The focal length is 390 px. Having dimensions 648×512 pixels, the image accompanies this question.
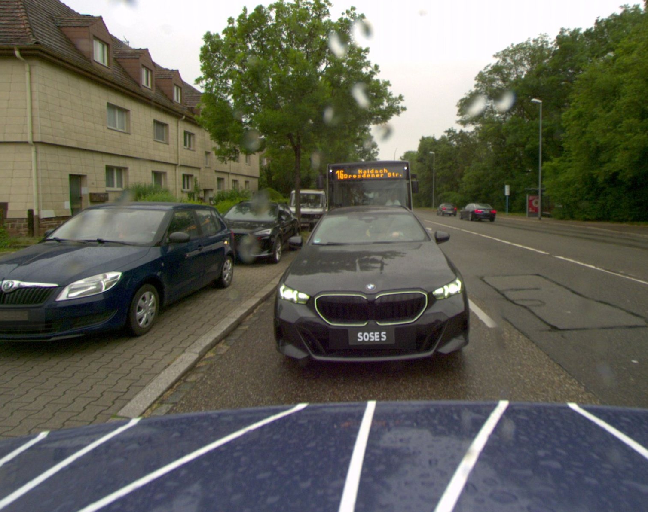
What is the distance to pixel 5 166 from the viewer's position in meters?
14.1

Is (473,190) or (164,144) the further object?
(473,190)

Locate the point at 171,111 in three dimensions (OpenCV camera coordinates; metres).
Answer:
(-8.10, -7.92, 21.73)

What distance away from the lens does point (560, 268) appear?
27.8 feet

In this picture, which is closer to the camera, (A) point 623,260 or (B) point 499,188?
(A) point 623,260

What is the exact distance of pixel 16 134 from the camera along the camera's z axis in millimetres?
13712

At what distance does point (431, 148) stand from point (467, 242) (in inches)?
2343

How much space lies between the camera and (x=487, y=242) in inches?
544

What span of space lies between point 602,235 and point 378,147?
26160 mm

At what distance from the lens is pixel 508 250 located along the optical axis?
11747 mm

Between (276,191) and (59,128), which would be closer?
(59,128)

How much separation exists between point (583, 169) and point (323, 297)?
96.4 feet

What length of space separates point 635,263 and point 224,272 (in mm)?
9588

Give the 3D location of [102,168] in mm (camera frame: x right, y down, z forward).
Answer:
(-8955, -3720, 17157)

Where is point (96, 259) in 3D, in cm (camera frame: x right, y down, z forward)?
(-247, 0, 475)

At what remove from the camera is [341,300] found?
3517 mm

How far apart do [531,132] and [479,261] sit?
34.9m

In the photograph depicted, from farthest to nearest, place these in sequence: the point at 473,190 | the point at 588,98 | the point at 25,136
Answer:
the point at 473,190, the point at 588,98, the point at 25,136

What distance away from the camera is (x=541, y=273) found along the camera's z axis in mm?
8126

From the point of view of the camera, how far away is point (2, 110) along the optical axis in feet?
44.6

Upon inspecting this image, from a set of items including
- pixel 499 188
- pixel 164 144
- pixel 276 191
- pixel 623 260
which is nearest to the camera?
pixel 623 260

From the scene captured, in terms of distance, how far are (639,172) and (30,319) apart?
27.5 m

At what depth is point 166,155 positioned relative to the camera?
2207 centimetres
